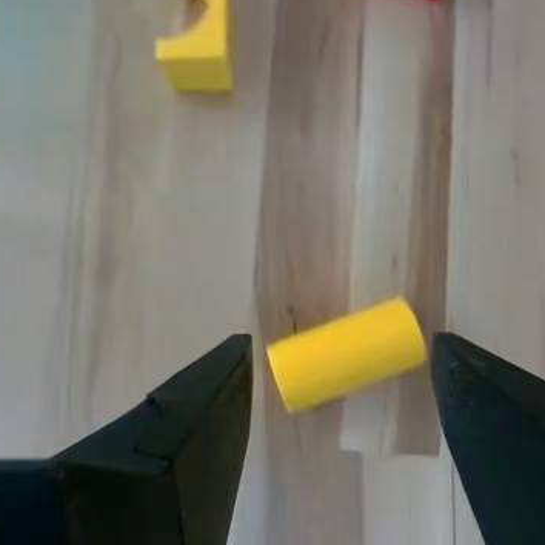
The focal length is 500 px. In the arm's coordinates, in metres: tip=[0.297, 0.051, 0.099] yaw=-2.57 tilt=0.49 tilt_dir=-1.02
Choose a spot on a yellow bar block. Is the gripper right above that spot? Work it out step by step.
Yellow bar block: at (350, 353)
Going straight down, the gripper lands at: (328, 352)
Error right in the picture ≈ 0.009 m
Error up in the picture ≈ -0.001 m
Picture right, in the arm's axes = (cos(yaw), sin(yaw)) = (cos(-2.57), sin(-2.57)) = (-0.841, -0.541)
Picture up, in the arm's axes = (-sin(yaw), cos(yaw)) = (0.541, -0.841)
Move = error right × picture right + error up × picture up = 0.009 × (-0.841, -0.541) + (-0.001) × (0.541, -0.841) = (-0.008, -0.004) m
Goal = tip + move = (0.297, 0.051) + (-0.008, -0.004) = (0.289, 0.047) m
Distance to move = √((-0.008)² + (-0.004)²) = 0.009 m
Lined up (within 0.02 m)? 0.009 < 0.02, so yes
